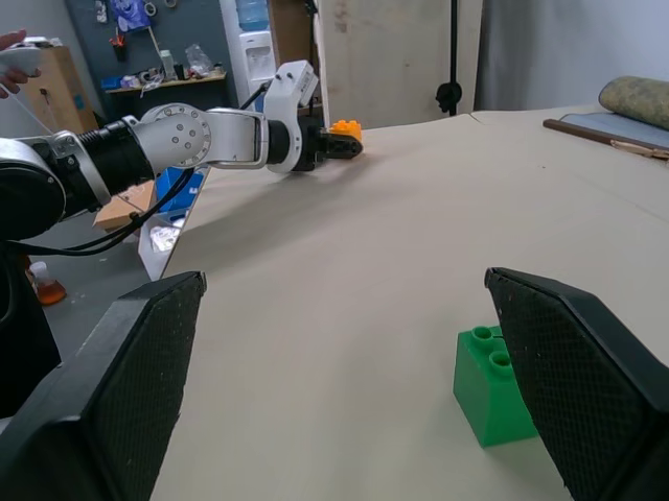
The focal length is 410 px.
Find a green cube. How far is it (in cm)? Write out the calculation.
Pixel: (486, 391)
Endpoints: (466, 331), (505, 441)
Span in pixels = √((505 − 466)² + (441 − 331)²) = 117 px
Physical span ≈ 4.9 cm
Distance from the camera = focal length × physical span ÷ span in pixels = 410 × 4.9 ÷ 117 = 17.2 cm
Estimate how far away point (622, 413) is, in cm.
5.9
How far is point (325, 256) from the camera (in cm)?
32.5
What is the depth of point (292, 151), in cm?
44.7
